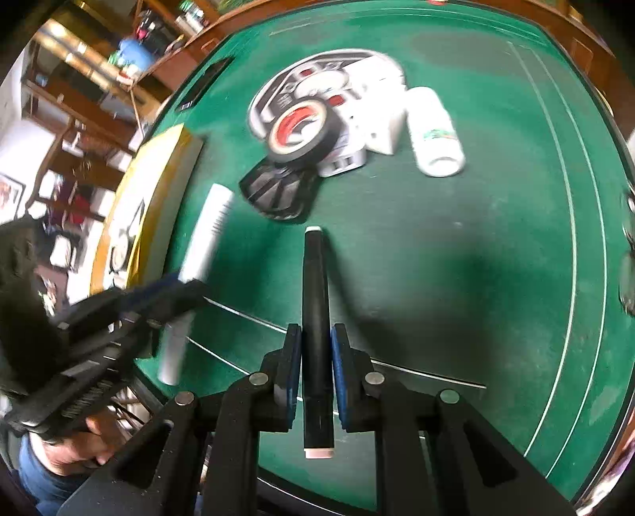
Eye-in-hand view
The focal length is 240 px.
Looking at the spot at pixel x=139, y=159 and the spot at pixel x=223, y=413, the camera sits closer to the spot at pixel x=223, y=413.
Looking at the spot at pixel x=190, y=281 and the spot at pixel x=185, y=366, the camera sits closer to the spot at pixel x=190, y=281.
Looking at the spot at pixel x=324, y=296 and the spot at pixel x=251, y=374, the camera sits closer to the spot at pixel x=251, y=374.
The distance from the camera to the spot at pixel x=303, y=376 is 107mm.
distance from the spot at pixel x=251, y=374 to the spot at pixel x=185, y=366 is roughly 174mm
